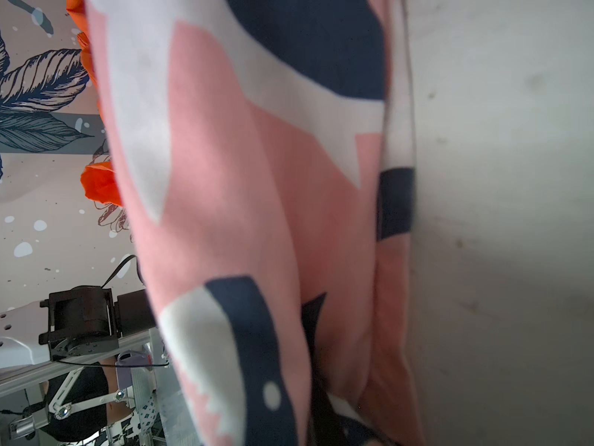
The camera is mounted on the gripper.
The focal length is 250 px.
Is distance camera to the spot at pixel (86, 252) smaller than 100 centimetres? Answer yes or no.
Yes.
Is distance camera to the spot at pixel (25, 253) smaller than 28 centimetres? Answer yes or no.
No.
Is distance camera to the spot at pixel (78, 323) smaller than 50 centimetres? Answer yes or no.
Yes.
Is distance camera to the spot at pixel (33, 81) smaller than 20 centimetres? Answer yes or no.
No.
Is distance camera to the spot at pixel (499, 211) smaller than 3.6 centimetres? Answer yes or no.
No.
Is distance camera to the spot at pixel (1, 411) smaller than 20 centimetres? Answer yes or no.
No.
